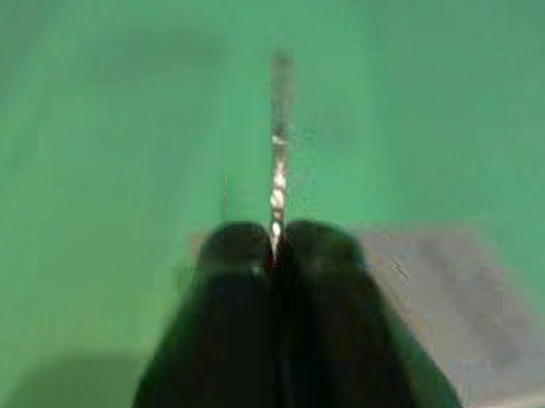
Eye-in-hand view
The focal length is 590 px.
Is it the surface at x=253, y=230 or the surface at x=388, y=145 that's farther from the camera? surface at x=388, y=145
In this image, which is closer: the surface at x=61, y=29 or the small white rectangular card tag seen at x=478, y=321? small white rectangular card tag seen at x=478, y=321
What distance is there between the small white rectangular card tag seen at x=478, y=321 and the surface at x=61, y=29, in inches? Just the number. 7.7
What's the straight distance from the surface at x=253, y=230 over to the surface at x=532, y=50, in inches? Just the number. 7.6
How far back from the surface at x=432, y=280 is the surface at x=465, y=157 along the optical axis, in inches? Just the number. 1.4
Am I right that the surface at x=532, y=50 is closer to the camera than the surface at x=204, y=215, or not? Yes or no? No
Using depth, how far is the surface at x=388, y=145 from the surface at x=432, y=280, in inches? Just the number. 2.2
